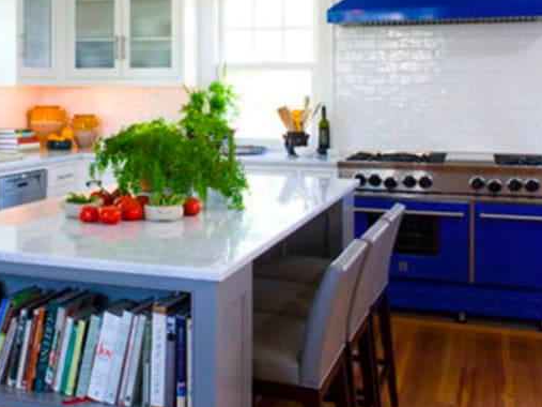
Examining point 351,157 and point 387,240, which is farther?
point 351,157

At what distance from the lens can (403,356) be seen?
4566 millimetres

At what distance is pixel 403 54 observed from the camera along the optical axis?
5752 mm

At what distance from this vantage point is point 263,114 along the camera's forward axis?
20.0 ft

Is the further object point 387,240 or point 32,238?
point 387,240

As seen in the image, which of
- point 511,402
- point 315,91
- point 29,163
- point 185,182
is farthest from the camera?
point 315,91

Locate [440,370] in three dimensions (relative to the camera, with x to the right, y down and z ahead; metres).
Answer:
(0.86, 0.84, 4.36)

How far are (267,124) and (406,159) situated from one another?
1248 mm

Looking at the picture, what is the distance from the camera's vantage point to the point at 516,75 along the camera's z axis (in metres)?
5.59

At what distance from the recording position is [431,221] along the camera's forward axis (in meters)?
5.14

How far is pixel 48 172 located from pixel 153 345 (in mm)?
3399

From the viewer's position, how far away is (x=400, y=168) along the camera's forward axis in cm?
515

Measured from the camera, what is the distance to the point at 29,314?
230 centimetres

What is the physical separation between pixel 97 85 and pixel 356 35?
1.93m

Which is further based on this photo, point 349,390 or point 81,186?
point 81,186

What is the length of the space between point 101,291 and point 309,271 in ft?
3.78

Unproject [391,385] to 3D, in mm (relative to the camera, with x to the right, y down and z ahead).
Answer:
(526, 795, 3751)

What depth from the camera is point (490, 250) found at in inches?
199

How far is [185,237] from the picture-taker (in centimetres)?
249

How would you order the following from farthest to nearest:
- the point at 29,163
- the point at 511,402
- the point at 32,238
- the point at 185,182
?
the point at 29,163
the point at 511,402
the point at 185,182
the point at 32,238

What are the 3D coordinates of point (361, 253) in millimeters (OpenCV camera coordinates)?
(285, 155, 2651)

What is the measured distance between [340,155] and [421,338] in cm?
139

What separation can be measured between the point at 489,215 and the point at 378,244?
2.18 metres
